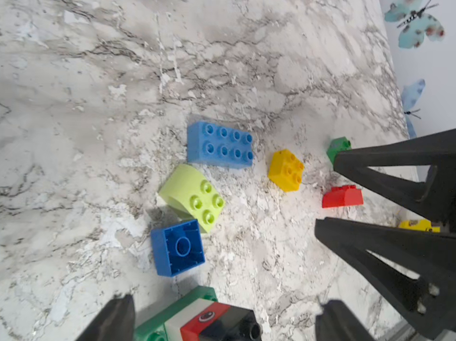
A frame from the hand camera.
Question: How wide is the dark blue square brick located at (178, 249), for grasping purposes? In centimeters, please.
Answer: Maybe 3.8 cm.

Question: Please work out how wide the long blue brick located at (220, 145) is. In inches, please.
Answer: It measures about 1.4 in.

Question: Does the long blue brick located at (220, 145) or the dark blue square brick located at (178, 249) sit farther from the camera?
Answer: I think the long blue brick.

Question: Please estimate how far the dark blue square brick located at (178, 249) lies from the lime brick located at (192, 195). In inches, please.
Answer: Looks like 1.6 in.

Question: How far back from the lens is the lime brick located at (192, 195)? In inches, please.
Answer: Depth: 10.2 in.

